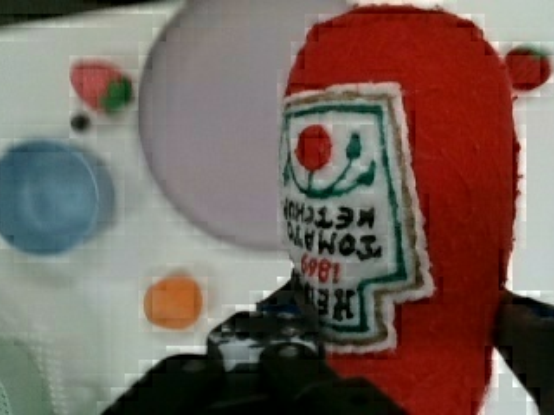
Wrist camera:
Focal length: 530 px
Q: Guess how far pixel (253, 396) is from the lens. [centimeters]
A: ~10.4 centimeters.
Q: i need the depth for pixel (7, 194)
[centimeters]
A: ~49.2 centimeters.
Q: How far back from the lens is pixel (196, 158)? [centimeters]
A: ~47.9 centimeters.
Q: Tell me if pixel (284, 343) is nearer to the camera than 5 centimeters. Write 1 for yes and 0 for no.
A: 0
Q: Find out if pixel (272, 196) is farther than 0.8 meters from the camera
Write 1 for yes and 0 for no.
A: 0
